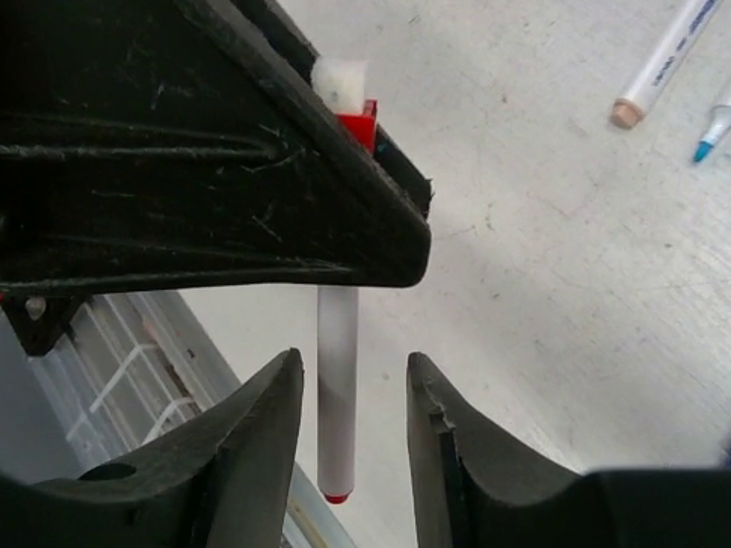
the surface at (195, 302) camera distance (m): 0.351
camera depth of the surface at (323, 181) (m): 0.103
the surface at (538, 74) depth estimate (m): 0.263
